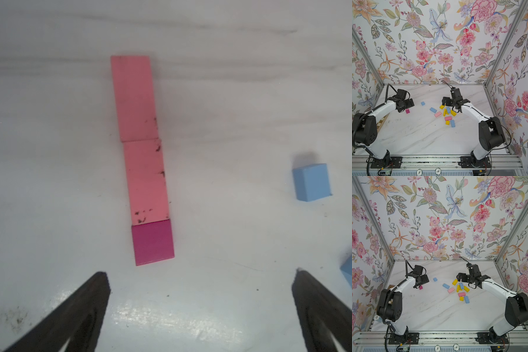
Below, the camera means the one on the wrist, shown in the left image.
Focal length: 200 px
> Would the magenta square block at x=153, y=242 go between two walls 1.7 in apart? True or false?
true
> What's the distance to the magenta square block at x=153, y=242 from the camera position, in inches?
6.0 in
